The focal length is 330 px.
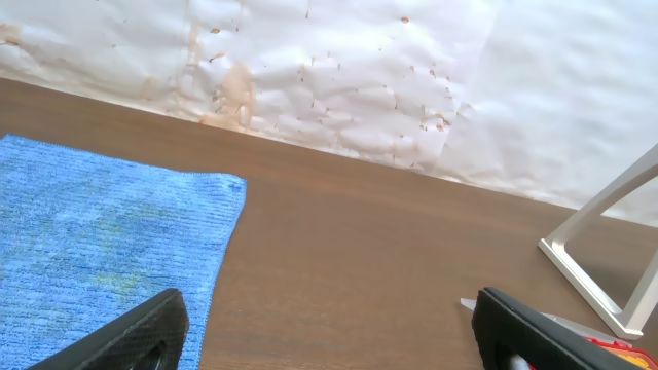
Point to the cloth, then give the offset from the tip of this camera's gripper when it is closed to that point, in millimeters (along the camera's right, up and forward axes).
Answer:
(103, 246), offset (-199, -19, 206)

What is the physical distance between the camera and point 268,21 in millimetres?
524

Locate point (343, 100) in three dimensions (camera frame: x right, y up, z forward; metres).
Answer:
(0.039, 0.149, 0.580)

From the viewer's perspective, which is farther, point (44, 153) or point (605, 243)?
point (605, 243)

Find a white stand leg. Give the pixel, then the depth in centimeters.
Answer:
(584, 282), 43.6 centimeters

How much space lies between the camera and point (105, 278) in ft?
0.904

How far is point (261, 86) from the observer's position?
56.8cm

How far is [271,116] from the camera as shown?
1.939ft

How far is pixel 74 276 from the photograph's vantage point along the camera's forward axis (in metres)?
0.269

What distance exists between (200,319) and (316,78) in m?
0.423

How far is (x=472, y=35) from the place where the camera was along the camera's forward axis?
54.0cm

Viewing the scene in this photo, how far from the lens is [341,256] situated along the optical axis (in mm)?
379

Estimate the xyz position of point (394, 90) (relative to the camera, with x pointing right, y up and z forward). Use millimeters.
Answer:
(126, 164, 575)

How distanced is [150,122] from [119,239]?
28.2 centimetres

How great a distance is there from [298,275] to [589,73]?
61.6cm

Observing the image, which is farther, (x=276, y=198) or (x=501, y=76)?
(x=501, y=76)

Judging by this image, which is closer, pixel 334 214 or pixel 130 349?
pixel 130 349

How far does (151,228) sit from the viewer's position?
1.103ft

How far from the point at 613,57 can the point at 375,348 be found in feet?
2.111

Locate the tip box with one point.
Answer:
(634,357)
